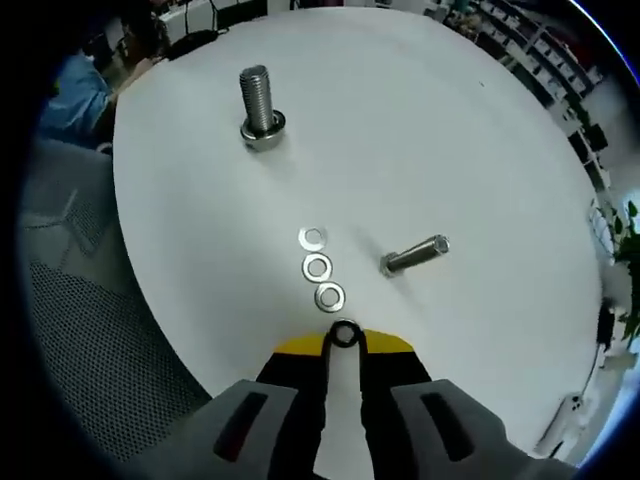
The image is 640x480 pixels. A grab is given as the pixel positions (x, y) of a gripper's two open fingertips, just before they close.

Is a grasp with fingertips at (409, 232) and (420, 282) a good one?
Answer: Yes

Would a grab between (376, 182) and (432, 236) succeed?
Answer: No

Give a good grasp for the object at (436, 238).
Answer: [[402, 238], [418, 276]]

